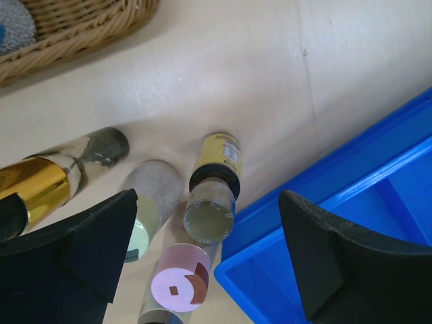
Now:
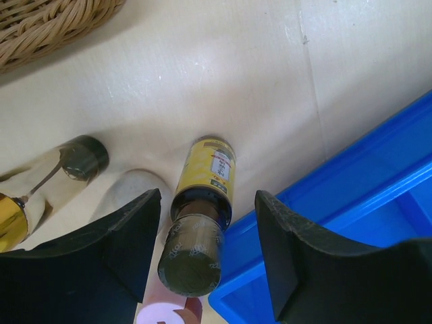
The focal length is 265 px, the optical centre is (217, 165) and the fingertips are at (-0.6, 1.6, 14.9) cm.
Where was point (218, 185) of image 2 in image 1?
[229, 164]
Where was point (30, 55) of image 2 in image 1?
[72, 55]
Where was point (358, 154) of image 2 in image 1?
[349, 151]
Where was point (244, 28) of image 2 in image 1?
[253, 40]
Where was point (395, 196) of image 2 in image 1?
[376, 181]
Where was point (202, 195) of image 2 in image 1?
[217, 169]
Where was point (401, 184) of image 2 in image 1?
[382, 171]
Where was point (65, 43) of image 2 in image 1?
[102, 46]
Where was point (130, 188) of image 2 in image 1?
[147, 175]
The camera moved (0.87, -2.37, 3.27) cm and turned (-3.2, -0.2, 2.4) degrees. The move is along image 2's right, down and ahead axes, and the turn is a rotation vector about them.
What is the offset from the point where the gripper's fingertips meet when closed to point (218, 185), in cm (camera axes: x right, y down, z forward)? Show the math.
Match in image 1: (229, 164)
Lens distortion: small
Without the rotation = (229, 164) rotated by (3.2, 0.2, -2.4) degrees = (230, 149)
Shift in y = 149 - 185 = -36 px
Pixels from centre = 149 - 165 = -16 px
Depth = (focal length * move down - pixels from centre * move ahead) / shift = (265 * (-2.37) - (-16) * 3.27) / (-36) = (-628.05 - (-52.32)) / (-36) = -575.73 / (-36) = 16.0 cm
Right of the camera = (x - centre x) * depth / focal length = (218 - 217) * 16.0 / 265 = 0.1 cm
Down from the camera = (y - centre y) * depth / focal length = (185 - 165) * 16.0 / 265 = 1.2 cm
Offset = (right, down, depth) - fingertips = (0.1, 1.2, 16.0) - (-0.6, 1.6, 14.9) = (0.7, -0.4, 1.1) cm
Between the fingers? maybe
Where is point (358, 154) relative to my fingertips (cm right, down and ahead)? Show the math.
Match in image 1: (349, 151)
Lens distortion: small
Without the rotation = (349, 151) rotated by (3.2, 0.2, -2.4) degrees = (350, 130)
Shift in y = 130 - 154 = -24 px
Pixels from centre = 130 - 165 = -35 px
Depth = (focal length * move down - pixels from centre * move ahead) / shift = (265 * (-2.37) - (-35) * 3.27) / (-24) = (-628.05 - (-114.45)) / (-24) = -513.6 / (-24) = 21.4 cm
Right of the camera = (x - centre x) * depth / focal length = (358 - 217) * 21.4 / 265 = 11.4 cm
Down from the camera = (y - centre y) * depth / focal length = (154 - 165) * 21.4 / 265 = -0.9 cm
Offset = (right, down, depth) - fingertips = (11.4, -0.9, 21.4) - (-0.6, 1.6, 14.9) = (12.0, -2.5, 6.5) cm
Between the fingers? no
